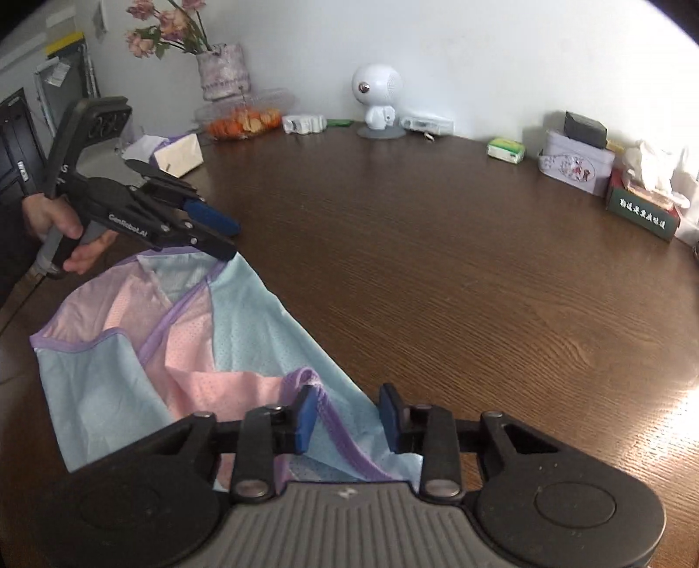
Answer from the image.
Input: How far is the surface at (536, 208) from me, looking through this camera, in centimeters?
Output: 30.3
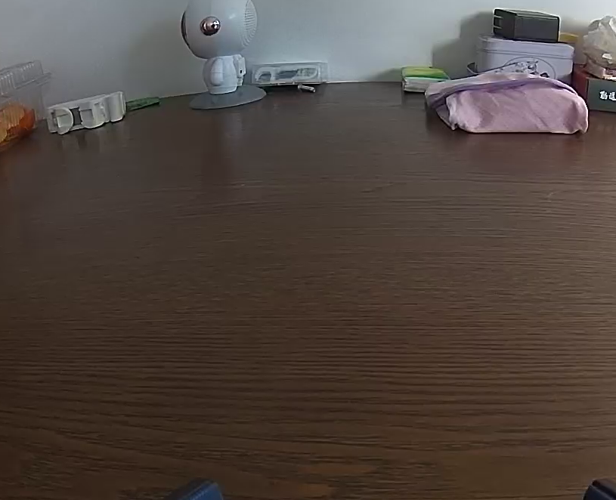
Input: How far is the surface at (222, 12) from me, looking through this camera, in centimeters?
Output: 56.3
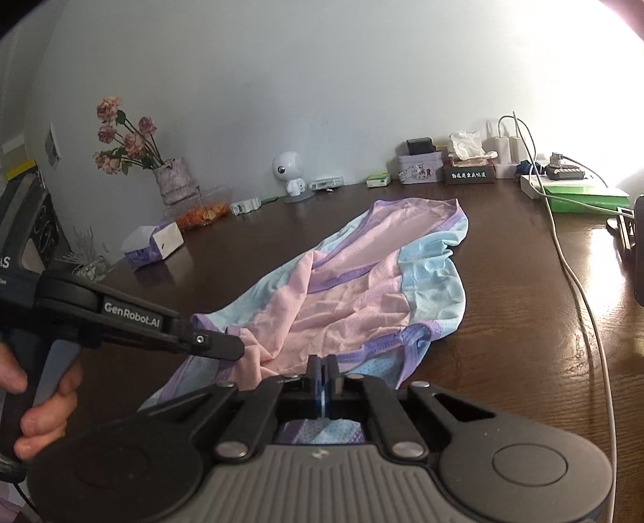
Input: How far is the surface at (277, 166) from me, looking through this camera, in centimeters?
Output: 71.8
